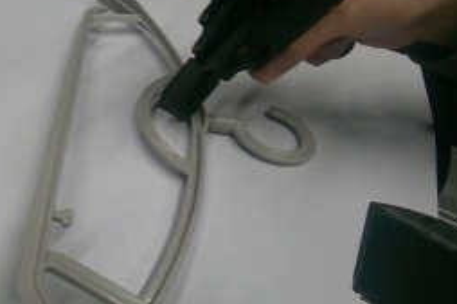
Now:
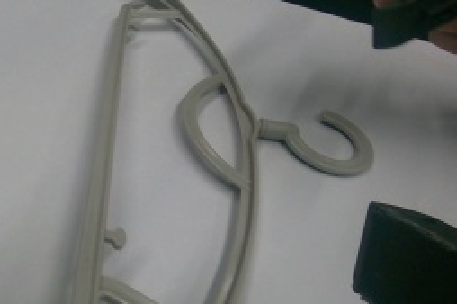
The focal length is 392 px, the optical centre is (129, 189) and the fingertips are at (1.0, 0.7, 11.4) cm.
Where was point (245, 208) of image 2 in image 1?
[191, 193]
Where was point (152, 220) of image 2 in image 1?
[102, 204]
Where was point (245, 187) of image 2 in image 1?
[192, 175]
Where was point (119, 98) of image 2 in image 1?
[79, 94]
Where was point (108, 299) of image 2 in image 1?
[53, 270]
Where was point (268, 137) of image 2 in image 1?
[218, 130]
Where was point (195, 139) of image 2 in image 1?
[147, 131]
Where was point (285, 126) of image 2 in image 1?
[233, 120]
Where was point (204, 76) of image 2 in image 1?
[161, 75]
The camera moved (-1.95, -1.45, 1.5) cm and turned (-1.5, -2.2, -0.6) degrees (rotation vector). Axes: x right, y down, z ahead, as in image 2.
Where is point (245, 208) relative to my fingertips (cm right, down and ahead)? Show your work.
In image 1: (191, 193)
Lens distortion: small
With the camera's turn undone = (191, 193) rotated by (1.5, 2.2, 0.6) degrees = (207, 183)
Disparity in x = 207 - 245 = -38 px
Pixels from centre = 207 - 129 = 78 px
Depth = (focal length * move right - pixels from centre * move ahead) / disparity = (392 * (-1.95) - 78 * 1.5) / (-38) = (-764.4 - 117) / (-38) = -881.4 / (-38) = 23.2 cm
Right of the camera = (x - centre x) * depth / focal length = (245 - 129) * 23.2 / 392 = 6.9 cm
Down from the camera = (y - centre y) * depth / focal length = (208 - 189) * 23.2 / 392 = 1.1 cm
From the fingertips = (right, down, depth) - fingertips = (6.9, 1.1, 23.2) - (1.0, 0.7, 11.4) = (5.9, 0.4, 11.8) cm
Between the fingers? no
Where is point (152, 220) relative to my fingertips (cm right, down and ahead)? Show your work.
In image 1: (102, 204)
Lens distortion: small
With the camera's turn undone = (102, 204) rotated by (1.5, 2.2, 0.6) degrees = (117, 194)
Disparity in x = 117 - 152 = -35 px
Pixels from centre = 117 - 129 = -12 px
Depth = (focal length * move right - pixels from centre * move ahead) / disparity = (392 * (-1.95) - (-12) * 1.5) / (-35) = (-764.4 - (-18)) / (-35) = -746.4 / (-35) = 21.3 cm
Right of the camera = (x - centre x) * depth / focal length = (152 - 129) * 21.3 / 392 = 1.2 cm
Down from the camera = (y - centre y) * depth / focal length = (220 - 189) * 21.3 / 392 = 1.7 cm
From the fingertips = (right, down, depth) - fingertips = (1.2, 1.7, 21.3) - (1.0, 0.7, 11.4) = (0.2, 1.0, 9.9) cm
Between the fingers? no
